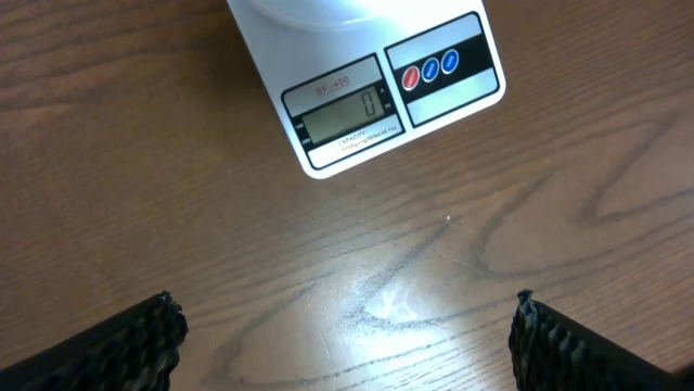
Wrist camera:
Looking at this photo, what's the depth of pixel (301, 298)?
25.6 centimeters.
How far is pixel (653, 270) from where the picture was taken?
27.8 centimeters.
How much is the distance from pixel (301, 298) to pixel (633, 50)?
31.0 centimeters.
So how far away from us is pixel (633, 50) in this picture?
26.3 centimeters.
Camera-to-pixel (531, 232) range?
26.7 centimeters.
Is the gap between the camera and pixel (323, 322) smaller than 10 centimeters? Reply YES or NO.
NO.
Let me know the depth of pixel (145, 158).
24.0 centimeters.
